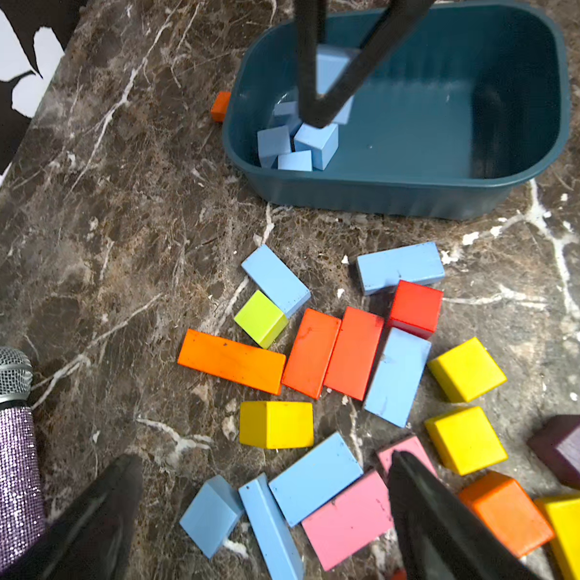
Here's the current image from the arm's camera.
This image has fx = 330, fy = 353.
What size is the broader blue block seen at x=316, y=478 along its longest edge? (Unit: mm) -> 59 mm.
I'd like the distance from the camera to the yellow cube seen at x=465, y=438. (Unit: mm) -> 195 mm.
